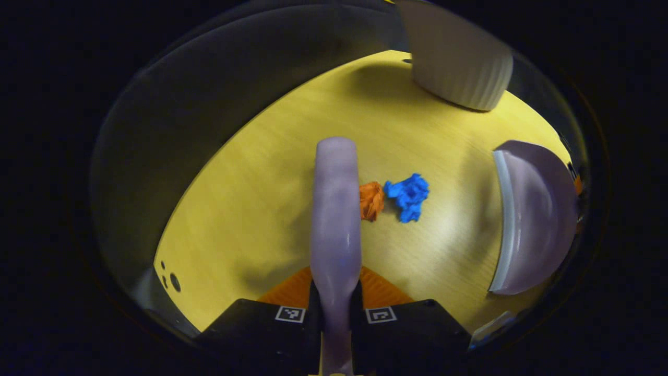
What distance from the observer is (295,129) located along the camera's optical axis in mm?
258

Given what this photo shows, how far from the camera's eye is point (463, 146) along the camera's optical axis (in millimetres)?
189

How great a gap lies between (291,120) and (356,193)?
22.5 cm

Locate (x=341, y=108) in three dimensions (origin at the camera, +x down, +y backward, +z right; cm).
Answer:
(-16.5, -26.0, 1.3)

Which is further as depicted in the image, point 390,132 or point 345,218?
point 390,132

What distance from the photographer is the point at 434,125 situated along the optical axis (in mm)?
210

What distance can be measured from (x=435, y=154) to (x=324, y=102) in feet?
0.728

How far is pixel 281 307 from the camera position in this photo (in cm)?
6.7

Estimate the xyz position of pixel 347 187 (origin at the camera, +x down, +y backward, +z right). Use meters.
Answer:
(-0.003, -0.124, 0.011)

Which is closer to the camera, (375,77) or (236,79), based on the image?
(236,79)

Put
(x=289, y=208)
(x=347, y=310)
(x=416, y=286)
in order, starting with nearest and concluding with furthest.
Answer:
(x=347, y=310)
(x=416, y=286)
(x=289, y=208)

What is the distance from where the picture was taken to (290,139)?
0.250m

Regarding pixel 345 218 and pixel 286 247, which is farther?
pixel 286 247

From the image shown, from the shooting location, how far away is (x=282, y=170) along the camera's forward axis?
23.0 cm

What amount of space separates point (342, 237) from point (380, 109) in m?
0.249

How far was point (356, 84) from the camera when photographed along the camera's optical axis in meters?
0.282

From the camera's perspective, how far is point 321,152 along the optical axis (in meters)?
0.137

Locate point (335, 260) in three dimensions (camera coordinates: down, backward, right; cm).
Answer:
(5.0, -10.0, 0.1)

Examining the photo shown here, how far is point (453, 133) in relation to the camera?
0.652 ft

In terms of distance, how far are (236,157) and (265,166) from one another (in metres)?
0.076

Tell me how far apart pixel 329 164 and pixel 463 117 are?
28.2 cm

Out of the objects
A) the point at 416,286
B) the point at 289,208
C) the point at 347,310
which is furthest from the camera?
the point at 289,208

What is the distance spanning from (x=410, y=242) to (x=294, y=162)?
0.633ft
